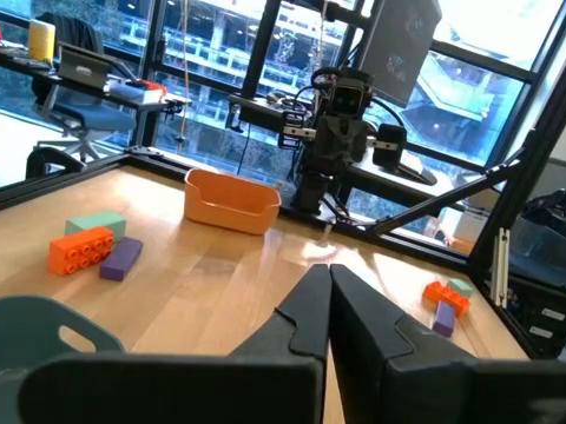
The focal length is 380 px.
Would the purple block at (118,264) be on the right or left hand side of a person facing the camera head-on?
Answer: right
Sweeping sideways from the photo's centre, which direction gets you to the edge without ever passing the orange-red block at (81,249), left or right?
Answer: right
Which side edge of the image, right or left, would the orange-red block at (81,249) reach if pushed sideways along the longest route out?
Answer: right
